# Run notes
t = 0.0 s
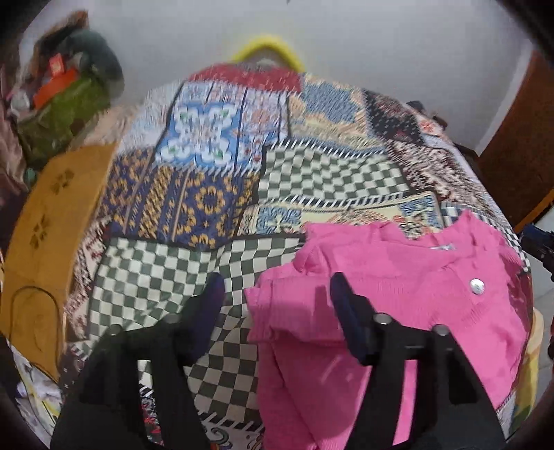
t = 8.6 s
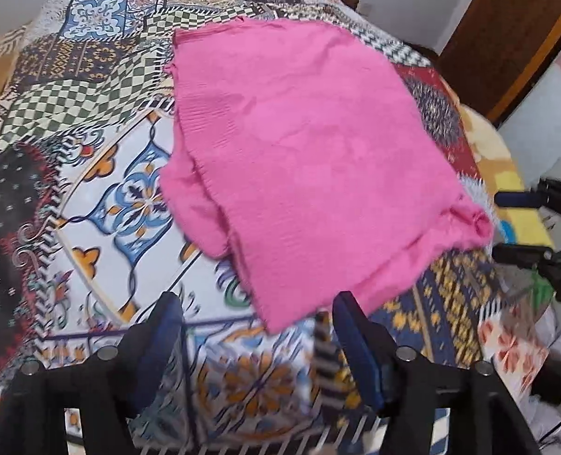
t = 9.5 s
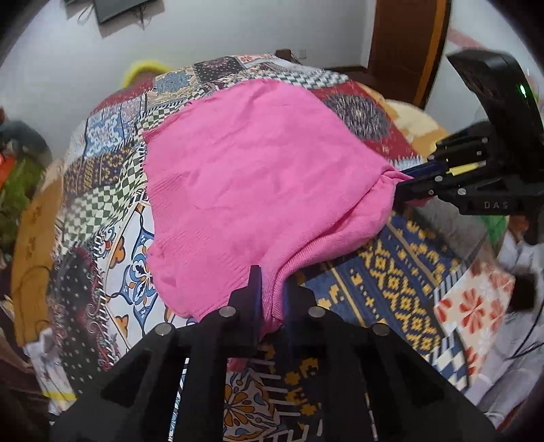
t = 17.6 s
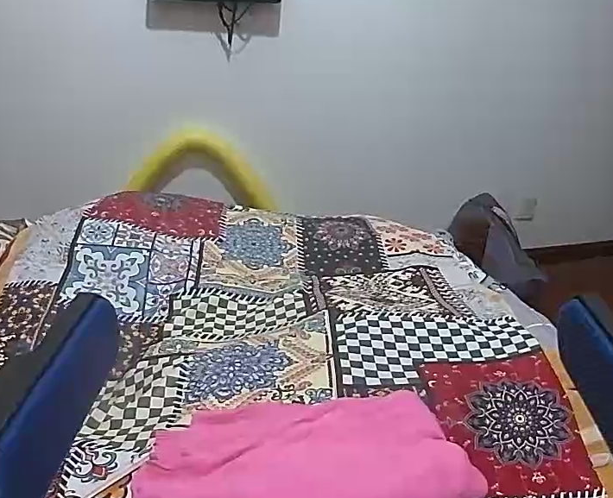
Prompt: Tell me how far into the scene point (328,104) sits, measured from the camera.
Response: 170 centimetres

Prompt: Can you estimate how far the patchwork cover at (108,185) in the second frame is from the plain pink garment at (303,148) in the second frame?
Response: 17 centimetres

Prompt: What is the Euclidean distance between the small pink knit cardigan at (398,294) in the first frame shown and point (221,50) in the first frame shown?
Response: 126 centimetres

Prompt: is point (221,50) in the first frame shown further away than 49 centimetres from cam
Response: yes

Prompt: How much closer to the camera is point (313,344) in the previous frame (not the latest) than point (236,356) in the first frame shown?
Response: 9 centimetres

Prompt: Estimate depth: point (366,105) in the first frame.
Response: 39 centimetres

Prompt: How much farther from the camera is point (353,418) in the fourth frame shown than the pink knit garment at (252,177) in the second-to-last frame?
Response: 29 centimetres

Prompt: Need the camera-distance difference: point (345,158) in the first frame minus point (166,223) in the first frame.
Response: 6 centimetres

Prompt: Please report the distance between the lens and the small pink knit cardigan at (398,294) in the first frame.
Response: 14 centimetres

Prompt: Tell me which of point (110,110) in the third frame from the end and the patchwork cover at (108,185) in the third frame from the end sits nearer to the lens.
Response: the patchwork cover at (108,185) in the third frame from the end

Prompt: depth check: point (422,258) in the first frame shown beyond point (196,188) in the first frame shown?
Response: no

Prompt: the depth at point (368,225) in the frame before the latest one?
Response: 14 centimetres

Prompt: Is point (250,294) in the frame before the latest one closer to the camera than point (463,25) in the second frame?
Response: yes

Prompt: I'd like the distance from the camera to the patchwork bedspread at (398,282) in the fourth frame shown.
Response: 86 centimetres

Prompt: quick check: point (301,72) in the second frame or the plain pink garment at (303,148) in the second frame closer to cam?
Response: the plain pink garment at (303,148) in the second frame

